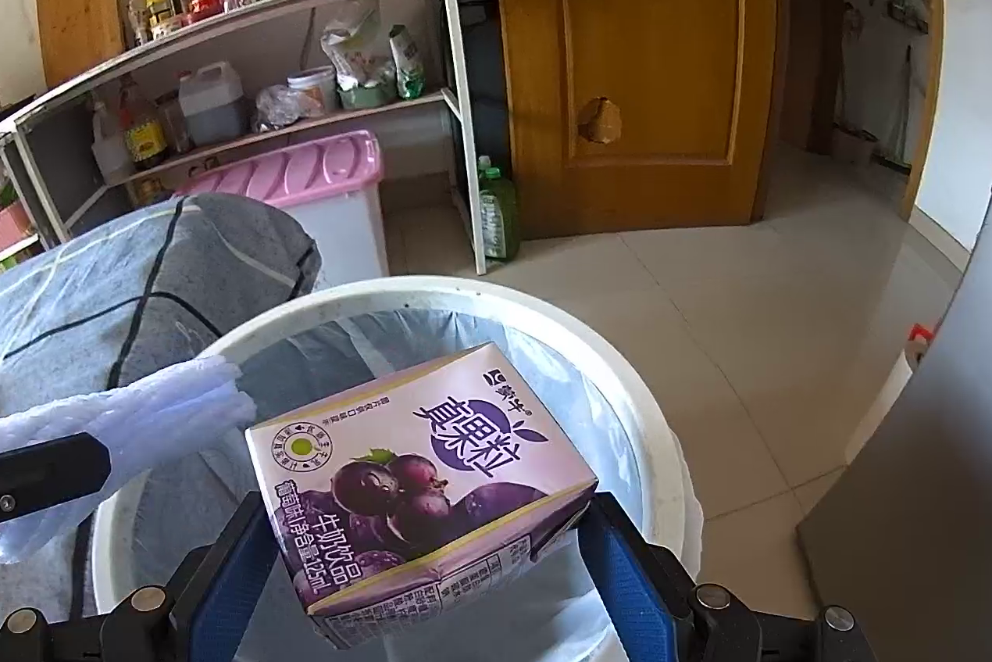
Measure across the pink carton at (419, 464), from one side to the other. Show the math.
Physical size ≈ 5.6 cm
Edge pixels: (386, 377), (470, 598)
Apparent size = sqrt((470 - 386)^2 + (598 - 377)^2) = 236 px
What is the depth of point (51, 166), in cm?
82.0
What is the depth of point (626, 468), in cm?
17.2
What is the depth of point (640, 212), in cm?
114.2
